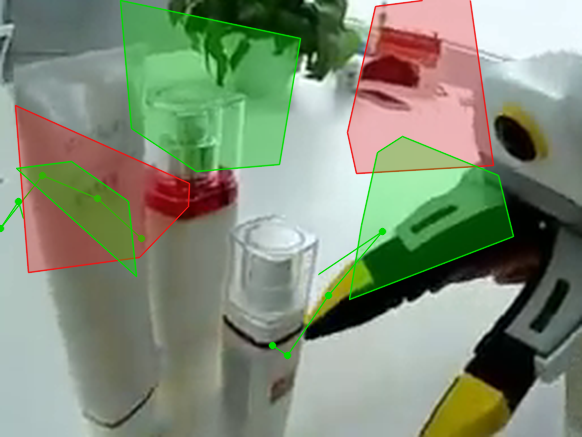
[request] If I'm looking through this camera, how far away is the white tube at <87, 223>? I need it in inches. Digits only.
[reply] 5.9
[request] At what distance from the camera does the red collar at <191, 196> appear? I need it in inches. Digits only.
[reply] 7.7
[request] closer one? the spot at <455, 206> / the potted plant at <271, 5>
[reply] spot at <455, 206>
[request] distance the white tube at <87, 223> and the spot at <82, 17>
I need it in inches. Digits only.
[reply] 130.3
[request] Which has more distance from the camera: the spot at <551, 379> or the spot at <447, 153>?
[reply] spot at <447, 153>
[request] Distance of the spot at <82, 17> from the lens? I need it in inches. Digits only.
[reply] 111.6
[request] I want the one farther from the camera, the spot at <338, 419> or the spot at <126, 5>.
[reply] spot at <126, 5>
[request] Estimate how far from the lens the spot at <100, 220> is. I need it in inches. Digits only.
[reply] 6.2
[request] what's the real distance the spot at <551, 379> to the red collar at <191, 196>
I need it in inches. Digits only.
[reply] 6.5
